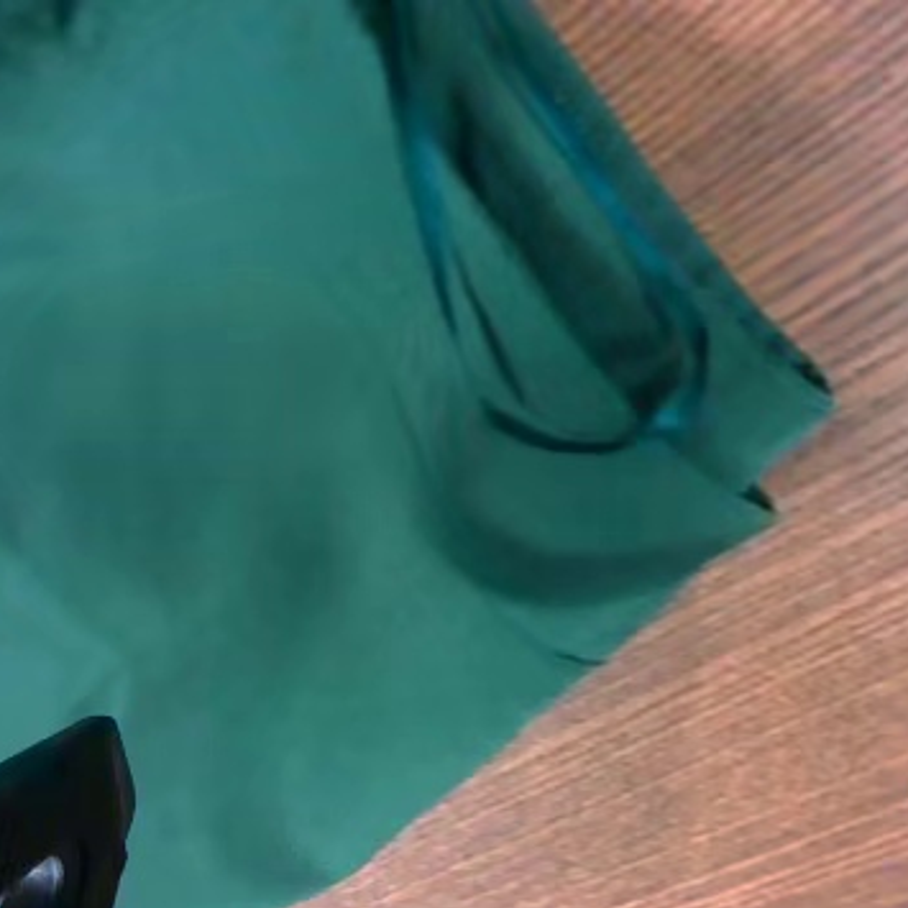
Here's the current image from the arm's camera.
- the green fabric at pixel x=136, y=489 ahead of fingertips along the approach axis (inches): 3.0
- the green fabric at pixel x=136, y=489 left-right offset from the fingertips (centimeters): left: 8.3
